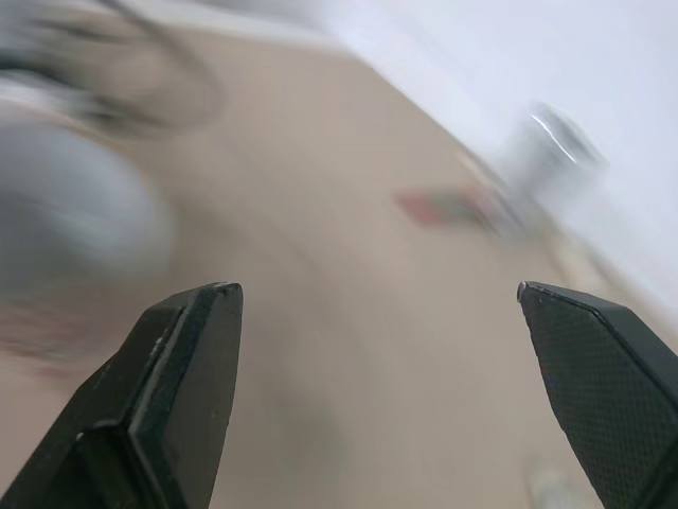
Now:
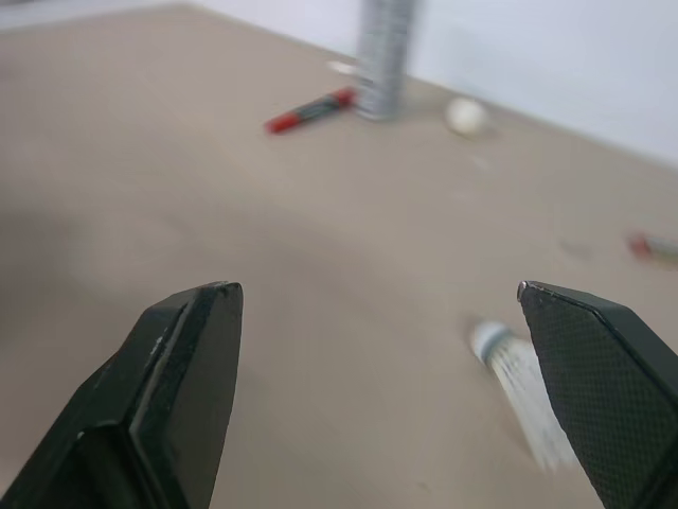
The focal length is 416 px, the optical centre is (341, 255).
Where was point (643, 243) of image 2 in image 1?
hidden
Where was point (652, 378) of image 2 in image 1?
on the gripper
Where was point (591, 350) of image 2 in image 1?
on the gripper
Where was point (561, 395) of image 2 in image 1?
on the gripper
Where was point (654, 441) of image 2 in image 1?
on the gripper
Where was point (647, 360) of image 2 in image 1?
on the gripper
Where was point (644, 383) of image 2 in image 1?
on the gripper
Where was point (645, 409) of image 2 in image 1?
on the gripper
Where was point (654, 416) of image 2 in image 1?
on the gripper
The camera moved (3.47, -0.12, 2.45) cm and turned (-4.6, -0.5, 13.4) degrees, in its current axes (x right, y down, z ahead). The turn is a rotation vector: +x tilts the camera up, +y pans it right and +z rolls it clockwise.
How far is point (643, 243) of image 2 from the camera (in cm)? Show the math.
In image 1: hidden, so can't triangulate
Estimated depth: about 38.1 cm
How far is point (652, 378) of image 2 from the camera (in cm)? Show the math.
In image 1: it moves with the camera, so can't triangulate
Estimated depth: about 6.2 cm
